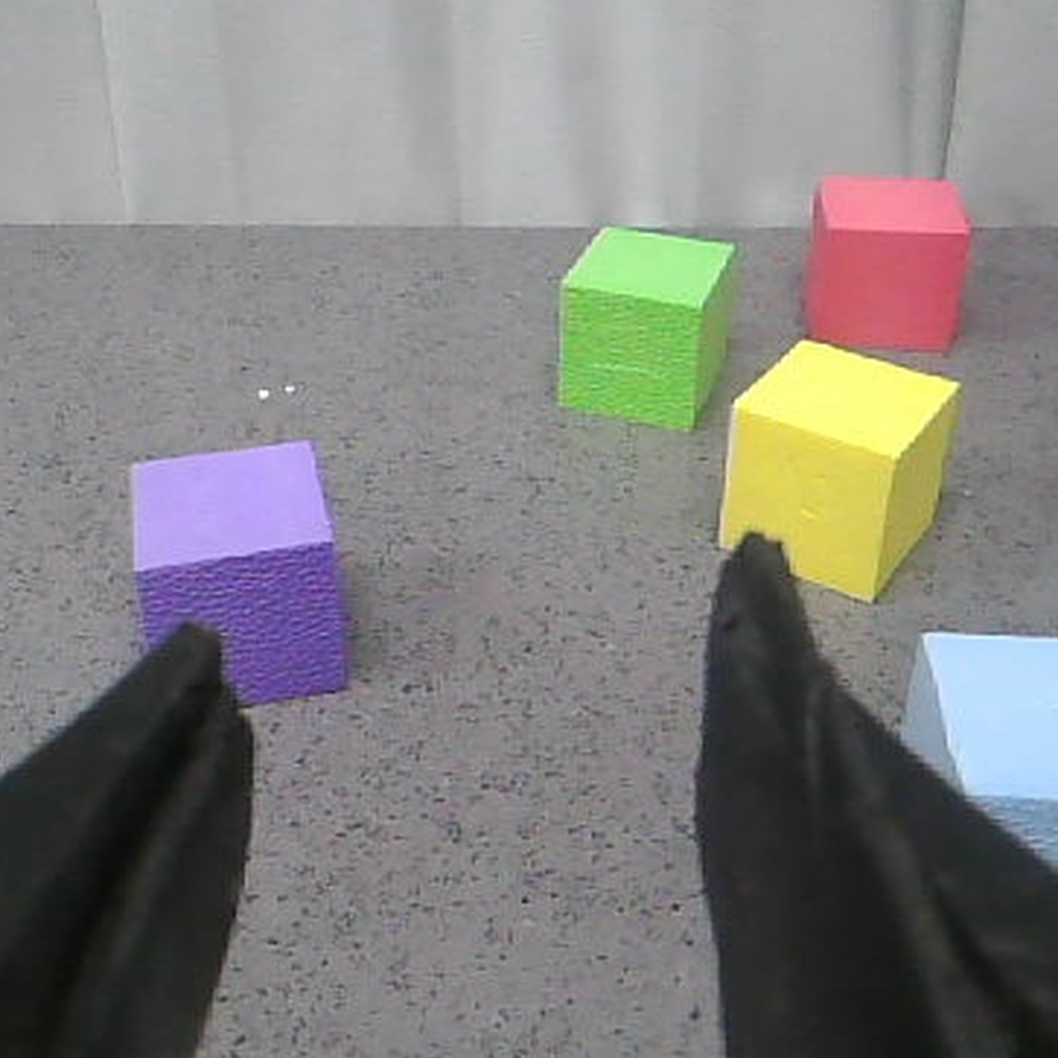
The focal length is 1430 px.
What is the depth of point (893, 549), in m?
0.506
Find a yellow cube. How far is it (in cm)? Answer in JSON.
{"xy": [837, 432], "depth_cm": 48.4}
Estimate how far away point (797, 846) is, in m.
0.097
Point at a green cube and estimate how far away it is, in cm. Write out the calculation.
Pixel: (651, 298)
Edge pixels: (630, 418), (656, 234)
Apparent size = sqrt((656 - 630)**2 + (418 - 234)**2) = 186 px
Physical size ~ 8.1 cm
Distance = focal length * physical size / apparent size = 1430 * 8.1 / 186 = 62.3 cm
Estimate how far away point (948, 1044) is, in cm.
7.4
